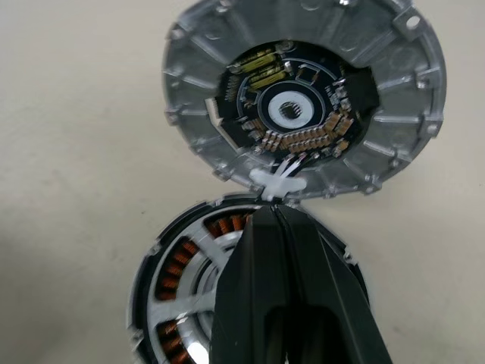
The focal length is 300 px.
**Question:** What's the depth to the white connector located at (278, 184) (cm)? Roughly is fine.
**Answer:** Depth: 13 centimetres.

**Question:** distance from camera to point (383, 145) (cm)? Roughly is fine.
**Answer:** It's about 11 centimetres away.

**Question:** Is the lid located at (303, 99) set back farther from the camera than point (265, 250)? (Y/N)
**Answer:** Y

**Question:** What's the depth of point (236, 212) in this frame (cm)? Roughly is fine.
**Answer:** Around 14 centimetres.

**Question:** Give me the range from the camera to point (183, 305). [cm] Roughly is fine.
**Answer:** Estimated at 12 centimetres.

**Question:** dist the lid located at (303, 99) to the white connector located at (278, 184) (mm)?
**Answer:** Straight line: 40 millimetres.

